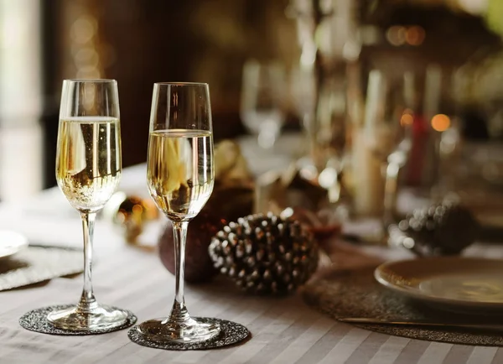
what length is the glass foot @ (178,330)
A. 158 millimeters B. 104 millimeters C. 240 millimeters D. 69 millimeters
D
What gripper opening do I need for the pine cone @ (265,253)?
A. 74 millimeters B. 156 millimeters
A
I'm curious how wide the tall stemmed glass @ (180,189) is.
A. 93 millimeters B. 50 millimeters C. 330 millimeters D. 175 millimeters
B
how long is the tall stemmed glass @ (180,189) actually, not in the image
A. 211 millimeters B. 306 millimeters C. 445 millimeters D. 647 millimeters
A
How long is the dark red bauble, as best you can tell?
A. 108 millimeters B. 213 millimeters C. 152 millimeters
A
